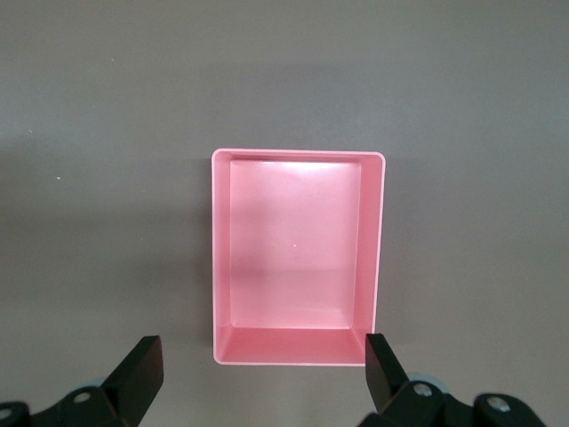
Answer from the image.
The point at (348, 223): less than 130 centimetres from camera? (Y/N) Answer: Y
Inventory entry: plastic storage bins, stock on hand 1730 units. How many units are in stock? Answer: The entry lists 1730 units in stock.
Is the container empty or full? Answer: The container is empty.
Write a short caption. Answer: Pink bin between black gripper fingers
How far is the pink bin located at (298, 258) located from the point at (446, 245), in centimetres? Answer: The real-world distance between the pink bin located at (298, 258) and the point at (446, 245) is approximately 26.0 centimetres.
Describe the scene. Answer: A pink rectangular bin sits on a plain, slightly shiny gray surface, seen from above. Two black gripper fingers reach in from the bottom corners, and the right one overlaps the bin's lower right corner.
